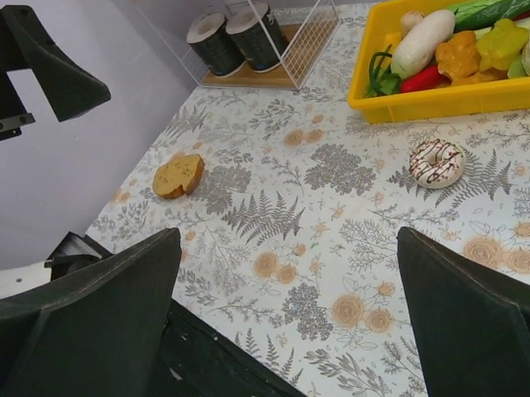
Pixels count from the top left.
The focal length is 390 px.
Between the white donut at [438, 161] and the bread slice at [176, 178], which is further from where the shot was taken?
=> Between the bread slice at [176, 178] and the white donut at [438, 161], the object deeper in the scene is the bread slice.
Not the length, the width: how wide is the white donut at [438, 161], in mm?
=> A gripper closing on the white donut at [438, 161] needs an opening of about 67 mm.
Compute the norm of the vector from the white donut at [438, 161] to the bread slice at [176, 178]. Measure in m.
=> The 3D distance between the white donut at [438, 161] and the bread slice at [176, 178] comes to 0.472 m.
